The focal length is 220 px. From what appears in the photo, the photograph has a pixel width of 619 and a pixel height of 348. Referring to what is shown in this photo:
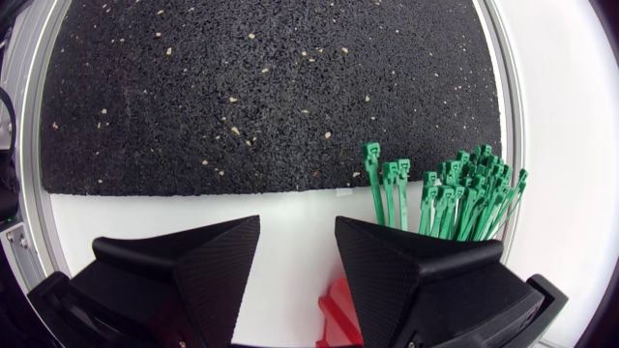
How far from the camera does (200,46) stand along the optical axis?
4.95 inches

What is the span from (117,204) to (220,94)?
0.373 ft

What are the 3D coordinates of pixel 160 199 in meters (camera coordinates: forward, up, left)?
(0.130, -0.026, 0.098)

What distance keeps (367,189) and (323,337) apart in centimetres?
17.2

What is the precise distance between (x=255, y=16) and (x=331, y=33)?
6.1cm

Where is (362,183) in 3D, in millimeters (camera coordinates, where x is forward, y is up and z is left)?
(169, -16, -49)

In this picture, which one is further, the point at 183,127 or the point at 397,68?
the point at 397,68

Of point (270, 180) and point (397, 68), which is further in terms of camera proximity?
point (397, 68)

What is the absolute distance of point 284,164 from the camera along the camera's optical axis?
0.15 metres

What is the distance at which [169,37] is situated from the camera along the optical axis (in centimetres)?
11.8

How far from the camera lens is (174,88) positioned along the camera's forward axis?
124 mm

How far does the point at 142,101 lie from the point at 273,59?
96mm

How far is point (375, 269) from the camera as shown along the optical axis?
0.07m

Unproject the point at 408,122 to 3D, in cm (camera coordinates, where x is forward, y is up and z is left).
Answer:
(18.0, 3.7, -9.8)

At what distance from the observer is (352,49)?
0.522 ft

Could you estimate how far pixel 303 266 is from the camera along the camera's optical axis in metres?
0.17

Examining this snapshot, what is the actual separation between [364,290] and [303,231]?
96 mm

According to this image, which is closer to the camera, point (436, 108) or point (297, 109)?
point (297, 109)

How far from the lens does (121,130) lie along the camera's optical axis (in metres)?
0.11

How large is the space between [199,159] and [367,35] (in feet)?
0.55

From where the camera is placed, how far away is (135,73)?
11.3 centimetres
